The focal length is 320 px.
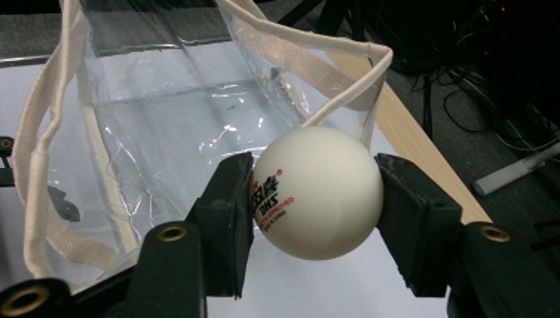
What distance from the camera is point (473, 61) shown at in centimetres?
173.7

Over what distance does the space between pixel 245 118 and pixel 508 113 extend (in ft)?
5.165

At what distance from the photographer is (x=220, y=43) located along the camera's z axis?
45.3 centimetres

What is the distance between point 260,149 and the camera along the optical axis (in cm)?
38.9

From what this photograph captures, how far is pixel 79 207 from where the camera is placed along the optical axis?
30.3 cm

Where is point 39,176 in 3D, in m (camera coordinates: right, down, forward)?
(-0.113, 0.008, 0.153)

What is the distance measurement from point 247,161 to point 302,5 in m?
1.453

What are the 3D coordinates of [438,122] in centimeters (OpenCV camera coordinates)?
(73.1, -16.7, 146.3)

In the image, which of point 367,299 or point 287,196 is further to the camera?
point 367,299

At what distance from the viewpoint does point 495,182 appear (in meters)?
1.320

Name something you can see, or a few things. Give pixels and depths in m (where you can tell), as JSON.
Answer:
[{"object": "white ball", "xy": [315, 192], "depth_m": 0.082}, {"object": "clear plastic bag", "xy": [174, 122]}]

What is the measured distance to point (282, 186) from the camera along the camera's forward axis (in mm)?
85

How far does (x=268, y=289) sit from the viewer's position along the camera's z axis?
0.307 m

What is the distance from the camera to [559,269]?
3.892 feet

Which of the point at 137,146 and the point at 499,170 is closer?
the point at 137,146

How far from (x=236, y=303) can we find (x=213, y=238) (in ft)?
0.823

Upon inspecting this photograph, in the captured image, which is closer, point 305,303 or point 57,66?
point 57,66

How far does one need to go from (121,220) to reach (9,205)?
0.095 meters
